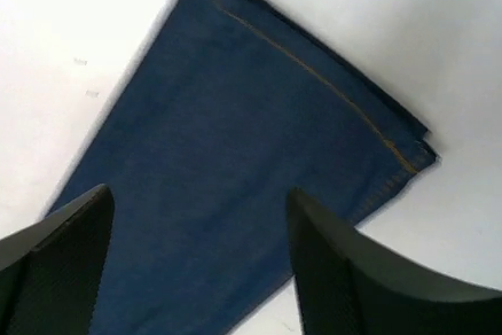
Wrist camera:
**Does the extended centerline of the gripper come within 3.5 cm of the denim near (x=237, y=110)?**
no

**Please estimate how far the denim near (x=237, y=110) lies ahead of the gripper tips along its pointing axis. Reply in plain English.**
The axial distance from the jaws to the denim near (x=237, y=110) is 0.110 m.

